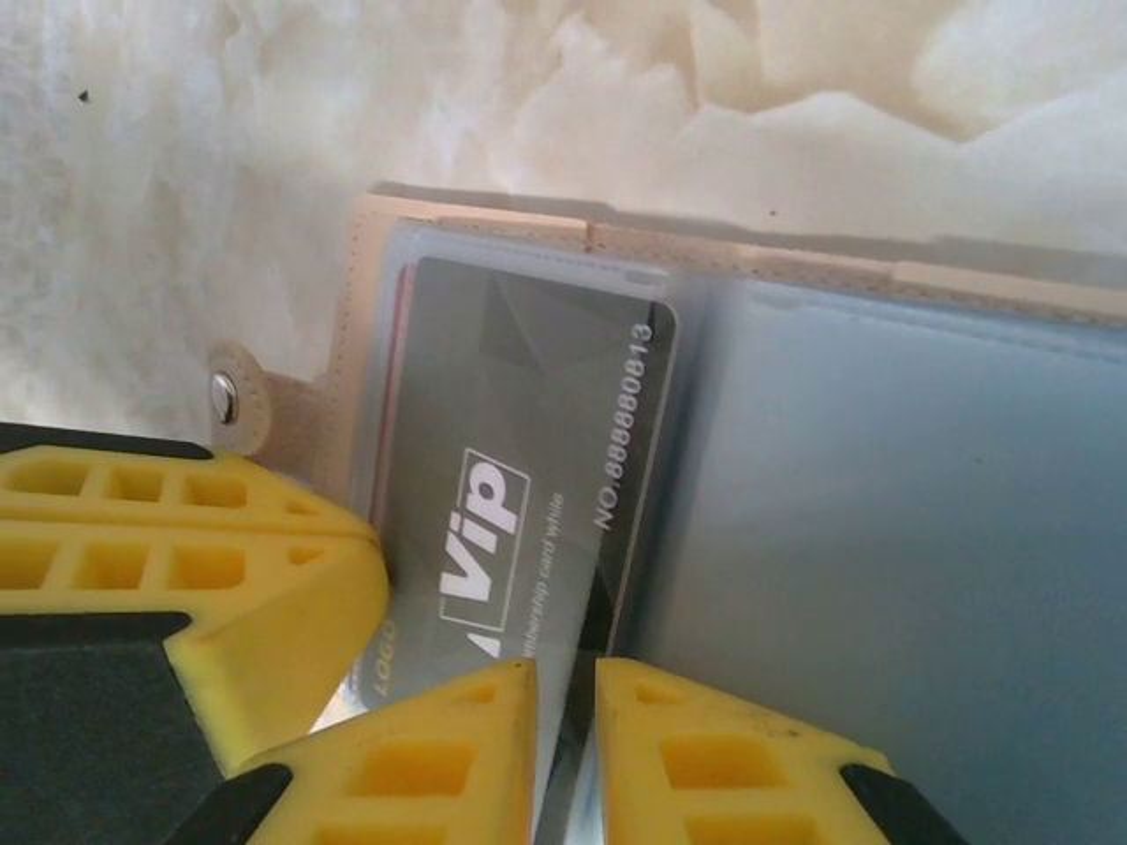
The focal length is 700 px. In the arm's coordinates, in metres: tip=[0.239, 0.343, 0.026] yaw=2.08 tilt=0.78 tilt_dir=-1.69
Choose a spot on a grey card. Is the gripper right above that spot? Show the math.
Grey card: pixel (529, 423)
Going straight down, the gripper lands at: (597, 677)
Gap right in the image: about -0.013 m
Gap up in the image: about 0.036 m
Image right, in the arm's axes = (cos(yaw), sin(yaw)) = (cos(2.08), sin(2.08)) = (-0.487, 0.873)
Image up, in the arm's axes = (-sin(yaw), cos(yaw)) = (-0.873, -0.487)
Move = gap right * image right + gap up * image up = -0.013 * (-0.487, 0.873) + 0.036 * (-0.873, -0.487) = (-0.025, -0.029) m
Goal = tip + move = (0.239, 0.343) + (-0.025, -0.029) = (0.214, 0.314) m
Length of the move = sqrt((-0.025)^2 + (-0.029)^2) = 0.038 m
Lined up (within 0.02 m)? 0.038 >= 0.02, so no
